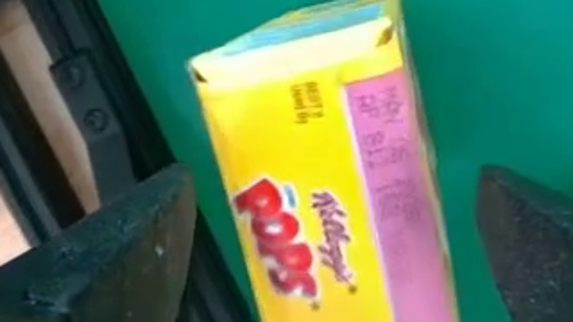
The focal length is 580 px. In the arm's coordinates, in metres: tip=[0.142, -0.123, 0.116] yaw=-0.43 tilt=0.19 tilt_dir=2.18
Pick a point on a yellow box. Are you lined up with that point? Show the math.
Yellow box: pixel (332, 190)
Going straight down, the gripper lands at: (343, 162)
Error right in the image: about -0.002 m
Error up in the image: about -0.007 m
Image right, in the arm's axes = (cos(yaw), sin(yaw)) = (cos(-0.43), sin(-0.43)) = (0.909, -0.417)
Image up, in the arm's axes = (-sin(yaw), cos(yaw)) = (0.417, 0.909)
Move = error right * image right + error up * image up = -0.002 * (0.909, -0.417) + (-0.007) * (0.417, 0.909) = (-0.005, -0.006) m
New position = tip + move = (0.142, -0.123) + (-0.005, -0.006) = (0.137, -0.129) m
Length of the move = sqrt((-0.005)^2 + (-0.006)^2) = 0.008 m
Lined up (within 0.02 m)? 0.008 < 0.02, so yes
